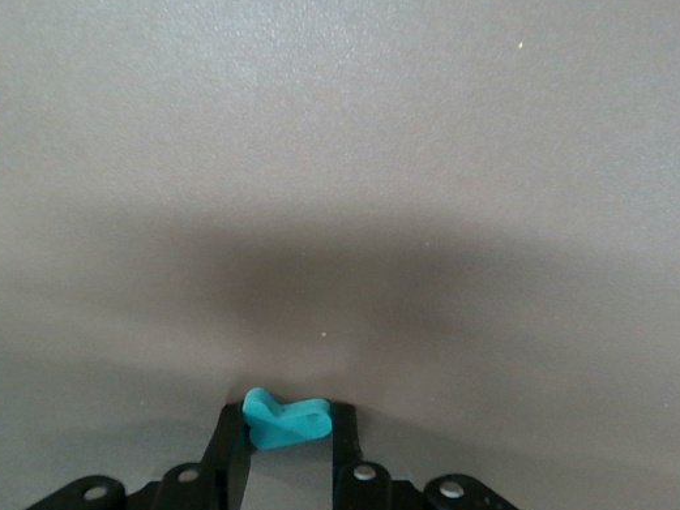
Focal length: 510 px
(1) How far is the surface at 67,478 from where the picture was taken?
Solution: Approx. 6.3 in
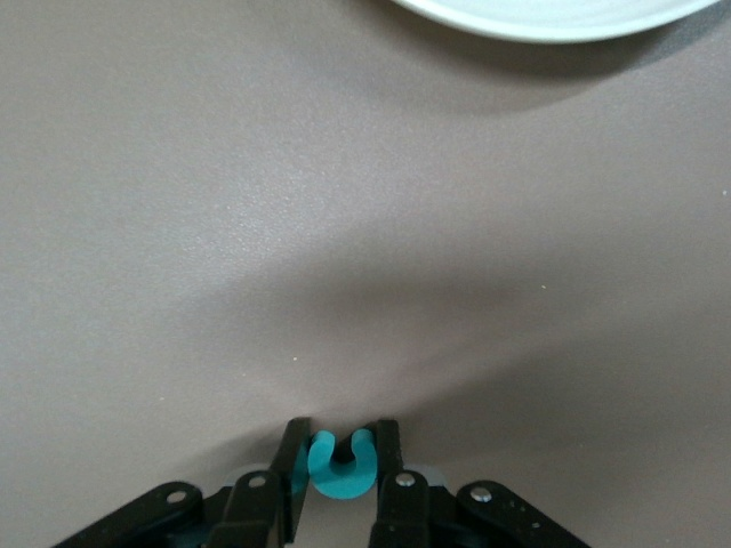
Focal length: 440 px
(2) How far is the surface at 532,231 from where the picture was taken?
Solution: Approx. 6.1 in
